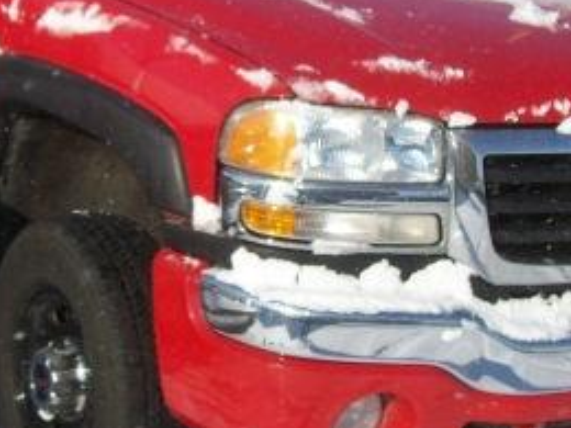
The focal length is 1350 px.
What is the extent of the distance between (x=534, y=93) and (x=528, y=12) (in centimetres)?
48

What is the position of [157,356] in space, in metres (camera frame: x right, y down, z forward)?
(-0.27, 0.30, 2.88)

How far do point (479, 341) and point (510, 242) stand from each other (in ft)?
0.74

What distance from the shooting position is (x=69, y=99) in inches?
122

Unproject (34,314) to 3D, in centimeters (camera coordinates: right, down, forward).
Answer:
(-61, 24, 328)

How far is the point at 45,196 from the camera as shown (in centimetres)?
361

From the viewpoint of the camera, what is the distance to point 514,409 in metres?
2.78

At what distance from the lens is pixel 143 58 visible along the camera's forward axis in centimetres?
290

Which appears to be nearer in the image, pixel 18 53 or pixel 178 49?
pixel 178 49

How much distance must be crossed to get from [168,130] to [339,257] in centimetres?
45

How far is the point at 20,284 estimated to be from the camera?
127 inches

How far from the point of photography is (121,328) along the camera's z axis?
2900 mm

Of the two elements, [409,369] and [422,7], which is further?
[422,7]

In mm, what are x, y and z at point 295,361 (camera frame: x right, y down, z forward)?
(19, 280, 2620)

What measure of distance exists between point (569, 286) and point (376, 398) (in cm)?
48

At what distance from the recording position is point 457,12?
3140 mm

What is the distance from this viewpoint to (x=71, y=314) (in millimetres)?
3145

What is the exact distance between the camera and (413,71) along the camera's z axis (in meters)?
2.76

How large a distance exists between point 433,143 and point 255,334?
0.52 metres

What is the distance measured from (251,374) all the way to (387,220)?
15.8 inches

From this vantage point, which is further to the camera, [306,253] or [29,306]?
[29,306]
